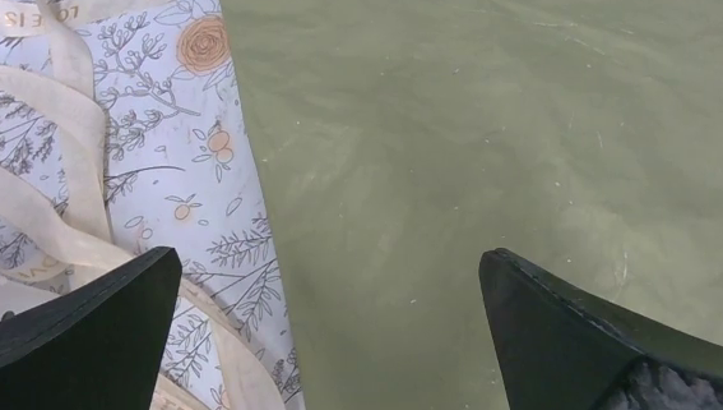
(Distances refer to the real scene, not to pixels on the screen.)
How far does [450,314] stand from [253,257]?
0.10 m

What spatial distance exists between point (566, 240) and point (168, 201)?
0.20 metres

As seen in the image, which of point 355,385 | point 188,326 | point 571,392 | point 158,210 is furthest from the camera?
point 158,210

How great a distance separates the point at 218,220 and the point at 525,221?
148mm

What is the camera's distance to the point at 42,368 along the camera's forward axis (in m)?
0.08

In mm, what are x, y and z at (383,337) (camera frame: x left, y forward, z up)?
(-9, 243, -58)

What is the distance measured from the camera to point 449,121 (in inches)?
10.38

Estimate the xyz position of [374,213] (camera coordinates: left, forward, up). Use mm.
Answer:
(-5, 258, -4)

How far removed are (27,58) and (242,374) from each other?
254 mm

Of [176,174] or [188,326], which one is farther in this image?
[176,174]

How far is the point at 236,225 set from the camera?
27.6 centimetres

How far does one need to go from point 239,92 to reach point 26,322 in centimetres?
22.4

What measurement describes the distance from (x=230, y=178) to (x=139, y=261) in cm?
15.9

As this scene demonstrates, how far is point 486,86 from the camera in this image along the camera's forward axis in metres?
0.27

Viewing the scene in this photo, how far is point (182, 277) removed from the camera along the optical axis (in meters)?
0.27

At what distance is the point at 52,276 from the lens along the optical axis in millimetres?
289

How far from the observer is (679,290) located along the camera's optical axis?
222 millimetres

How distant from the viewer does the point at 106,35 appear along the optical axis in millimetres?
334

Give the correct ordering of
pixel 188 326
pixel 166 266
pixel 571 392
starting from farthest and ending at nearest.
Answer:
pixel 188 326 > pixel 166 266 > pixel 571 392

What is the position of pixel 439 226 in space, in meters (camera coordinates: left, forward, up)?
(-0.034, 0.250, -0.010)

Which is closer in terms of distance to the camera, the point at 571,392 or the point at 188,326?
the point at 571,392

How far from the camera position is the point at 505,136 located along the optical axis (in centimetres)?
25.6

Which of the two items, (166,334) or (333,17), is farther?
(333,17)
